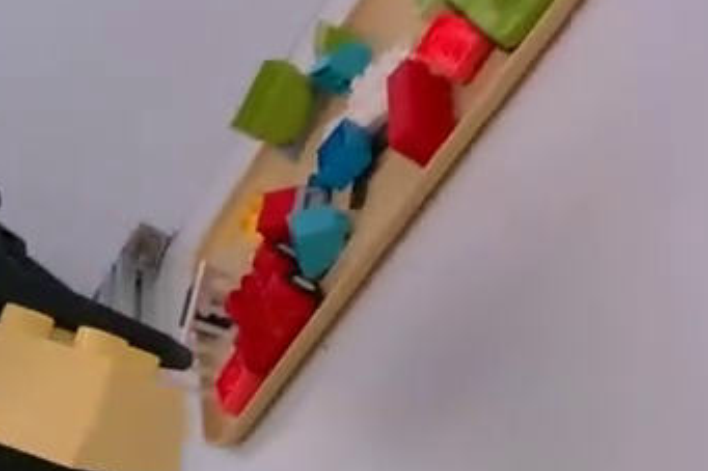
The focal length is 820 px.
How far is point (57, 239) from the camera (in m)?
0.858
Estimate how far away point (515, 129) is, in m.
0.408
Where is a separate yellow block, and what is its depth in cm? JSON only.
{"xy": [82, 401], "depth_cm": 14.1}
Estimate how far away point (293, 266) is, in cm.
50.7
